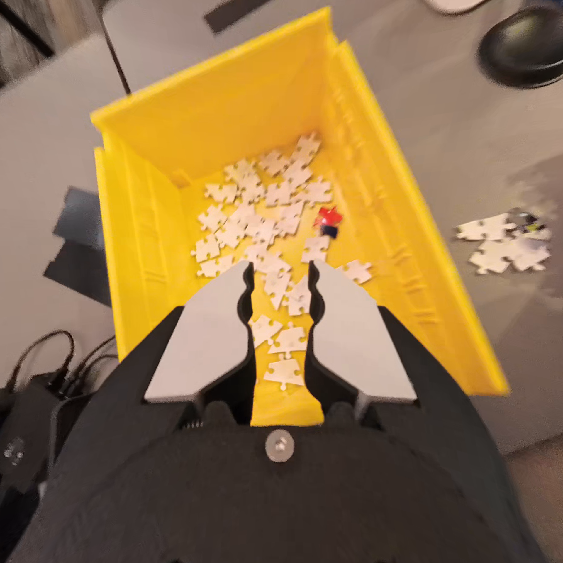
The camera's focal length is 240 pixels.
Q1. the surface at (520,216) further from lens than the surface at (59,367)
Return a boolean.
A1. False

Q2. distance camera the surface at (279,392)
(Unit: cm)
A2. The surface at (279,392) sits 23 centimeters from the camera.

Q3. For the surface at (392,148) and the surface at (135,199), which is farther from the camera?
A3. Between the surface at (135,199) and the surface at (392,148), the one that lies farther from the camera is the surface at (135,199).

Q4. How far does the surface at (154,437) lie from the point of view of this shot? (Unit: cm)
A4. From where the picture was taken, the surface at (154,437) is about 5 centimeters away.

